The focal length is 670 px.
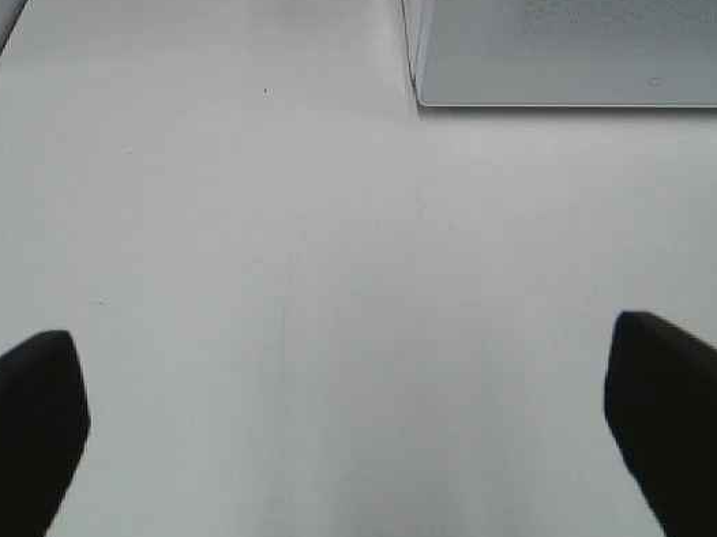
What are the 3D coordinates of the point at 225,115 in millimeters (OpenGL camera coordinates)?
(-106, 123, -533)

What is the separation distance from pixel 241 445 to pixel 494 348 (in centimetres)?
16.0

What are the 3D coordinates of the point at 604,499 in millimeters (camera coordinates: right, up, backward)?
(130, -121, -365)

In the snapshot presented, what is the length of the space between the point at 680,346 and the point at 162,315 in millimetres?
359

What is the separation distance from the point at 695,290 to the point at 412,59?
10.42 inches

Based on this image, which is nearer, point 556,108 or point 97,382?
point 97,382

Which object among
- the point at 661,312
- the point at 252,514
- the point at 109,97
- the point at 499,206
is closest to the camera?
the point at 252,514

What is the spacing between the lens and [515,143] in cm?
52.3

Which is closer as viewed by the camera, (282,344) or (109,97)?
(282,344)

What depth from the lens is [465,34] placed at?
18.49 inches

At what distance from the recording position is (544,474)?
1.216ft

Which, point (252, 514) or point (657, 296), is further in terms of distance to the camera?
point (657, 296)

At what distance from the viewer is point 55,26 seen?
59.5 cm

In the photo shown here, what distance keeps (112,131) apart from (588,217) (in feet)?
1.19

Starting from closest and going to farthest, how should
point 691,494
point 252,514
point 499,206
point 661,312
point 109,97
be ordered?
point 691,494, point 252,514, point 661,312, point 499,206, point 109,97

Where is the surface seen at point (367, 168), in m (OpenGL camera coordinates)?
(0.007, 0.075, -0.503)

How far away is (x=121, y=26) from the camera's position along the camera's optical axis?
1.963 ft

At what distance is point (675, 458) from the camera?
105 millimetres

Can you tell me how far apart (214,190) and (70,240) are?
0.10m

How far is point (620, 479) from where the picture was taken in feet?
1.22

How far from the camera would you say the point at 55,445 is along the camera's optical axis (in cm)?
11.1

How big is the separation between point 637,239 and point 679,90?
0.14 meters

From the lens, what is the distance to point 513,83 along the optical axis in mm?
510
